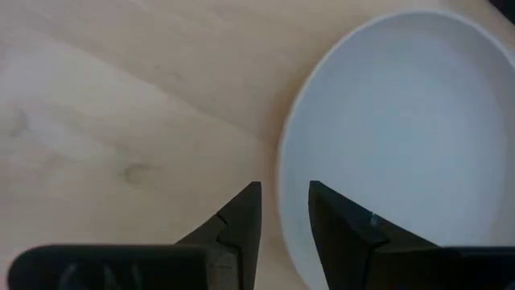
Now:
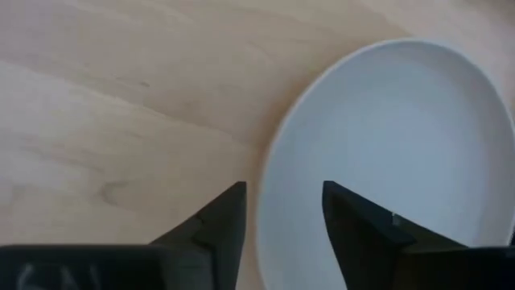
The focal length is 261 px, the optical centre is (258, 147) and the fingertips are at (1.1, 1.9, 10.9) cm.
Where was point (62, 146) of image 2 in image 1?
[99, 125]
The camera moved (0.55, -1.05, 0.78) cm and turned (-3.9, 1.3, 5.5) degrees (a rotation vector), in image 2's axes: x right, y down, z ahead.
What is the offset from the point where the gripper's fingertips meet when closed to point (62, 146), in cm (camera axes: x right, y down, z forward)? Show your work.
In image 1: (99, 125)
Lens distortion: small
Corrected for the turn = (99, 125) rotated by (3.9, -1.3, -5.5) degrees = (87, 123)
Parallax in x = 87 - 62 = 25 px
Pixels from centre = 87 - 258 = -171 px
Depth = (focal length × move right - pixels from centre × move ahead) / parallax = (261 × 0.55 - (-171) × 0.78) / 25 = (143.55 - (-133.38)) / 25 = 276.93 / 25 = 11.1 cm
Right of the camera ≈ -8.5 cm
Down from the camera ≈ 0.0 cm
From the fingertips = (right, down, depth) - fingertips = (-8.5, 0.0, 11.1) - (1.1, 1.9, 10.9) = (-9.6, -1.9, 0.2) cm
Between the fingers? no
